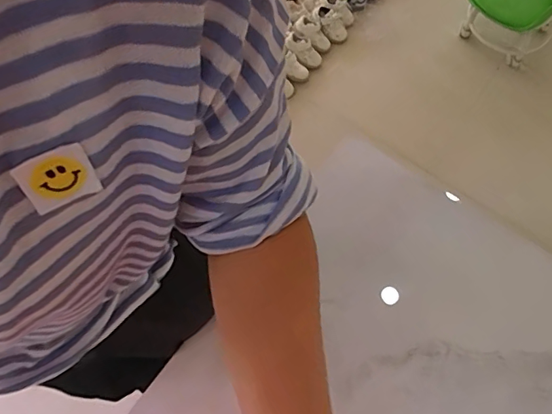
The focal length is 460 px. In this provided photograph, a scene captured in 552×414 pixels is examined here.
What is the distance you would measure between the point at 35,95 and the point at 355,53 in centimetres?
166.3

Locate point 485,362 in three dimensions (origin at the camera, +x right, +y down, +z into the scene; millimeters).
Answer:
(321, 237, 659)

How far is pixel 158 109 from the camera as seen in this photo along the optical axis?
229mm

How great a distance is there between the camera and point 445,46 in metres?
1.68

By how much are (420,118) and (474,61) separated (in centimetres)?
30.3

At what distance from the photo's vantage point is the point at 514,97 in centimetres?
152.4

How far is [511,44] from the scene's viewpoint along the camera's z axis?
142.7cm

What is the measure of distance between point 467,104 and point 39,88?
5.467ft

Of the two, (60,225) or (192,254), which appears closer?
(60,225)

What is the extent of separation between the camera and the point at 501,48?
1.47 meters

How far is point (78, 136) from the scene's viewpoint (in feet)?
0.74

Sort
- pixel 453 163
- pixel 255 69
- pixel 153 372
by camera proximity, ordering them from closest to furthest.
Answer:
pixel 255 69
pixel 153 372
pixel 453 163

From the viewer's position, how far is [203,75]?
0.737ft

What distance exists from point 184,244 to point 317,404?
0.24 metres

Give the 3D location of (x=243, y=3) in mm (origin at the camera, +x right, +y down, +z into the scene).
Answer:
(-13, -93, 211)

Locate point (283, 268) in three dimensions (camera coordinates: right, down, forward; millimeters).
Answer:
(8, 42, 320)

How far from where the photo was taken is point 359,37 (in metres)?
1.72

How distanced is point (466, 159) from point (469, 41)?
45.7 cm

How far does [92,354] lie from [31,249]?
0.830 ft

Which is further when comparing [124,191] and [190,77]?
[124,191]

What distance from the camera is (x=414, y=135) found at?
64.43 inches

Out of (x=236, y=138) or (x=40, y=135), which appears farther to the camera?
(x=236, y=138)

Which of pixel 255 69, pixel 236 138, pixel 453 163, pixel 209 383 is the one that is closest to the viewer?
pixel 255 69
